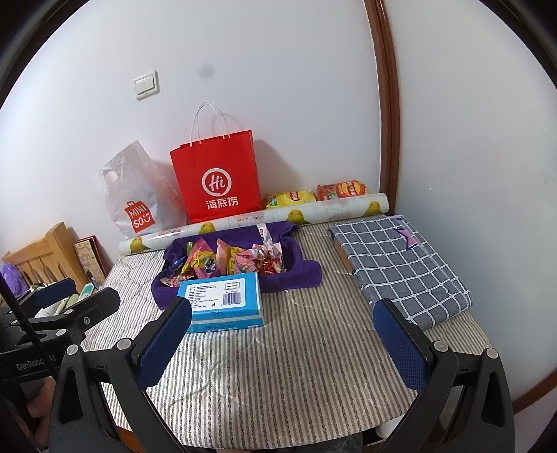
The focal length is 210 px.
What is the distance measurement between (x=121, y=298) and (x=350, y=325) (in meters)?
0.540

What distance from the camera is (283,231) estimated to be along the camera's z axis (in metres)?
0.549

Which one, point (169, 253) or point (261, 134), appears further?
point (261, 134)

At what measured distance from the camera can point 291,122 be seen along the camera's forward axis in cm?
61.4

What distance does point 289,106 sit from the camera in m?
0.583

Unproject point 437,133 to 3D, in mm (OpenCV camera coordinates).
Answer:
(431, -289, 429)

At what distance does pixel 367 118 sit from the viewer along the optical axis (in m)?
0.624

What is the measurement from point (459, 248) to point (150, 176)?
0.887 meters

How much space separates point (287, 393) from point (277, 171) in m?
0.631

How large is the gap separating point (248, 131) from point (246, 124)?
0.059 meters

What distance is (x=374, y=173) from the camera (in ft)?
2.429

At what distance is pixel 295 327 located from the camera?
348 mm

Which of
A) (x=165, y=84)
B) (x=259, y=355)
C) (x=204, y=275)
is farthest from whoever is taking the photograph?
(x=165, y=84)

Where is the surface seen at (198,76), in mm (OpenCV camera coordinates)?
(-258, -494, 487)

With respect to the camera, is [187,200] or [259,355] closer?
[259,355]

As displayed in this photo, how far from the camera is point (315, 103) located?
58.6cm

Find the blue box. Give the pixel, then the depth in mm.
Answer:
[222,301], 336 mm

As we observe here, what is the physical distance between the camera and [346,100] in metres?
0.587
